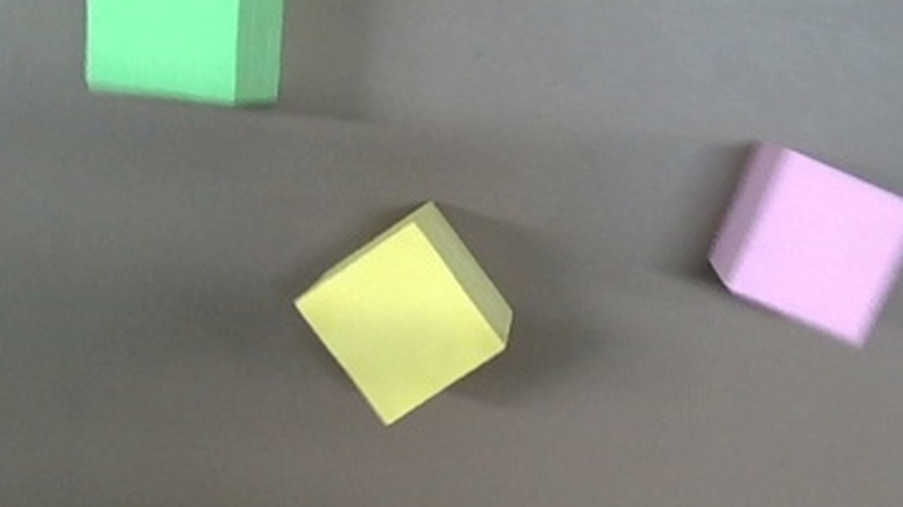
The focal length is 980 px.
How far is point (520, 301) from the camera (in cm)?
45.6
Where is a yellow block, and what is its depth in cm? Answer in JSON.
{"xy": [409, 314], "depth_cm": 39.4}
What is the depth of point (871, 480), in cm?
47.3
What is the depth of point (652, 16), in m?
0.431
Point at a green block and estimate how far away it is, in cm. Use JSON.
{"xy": [185, 6], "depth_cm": 36.9}
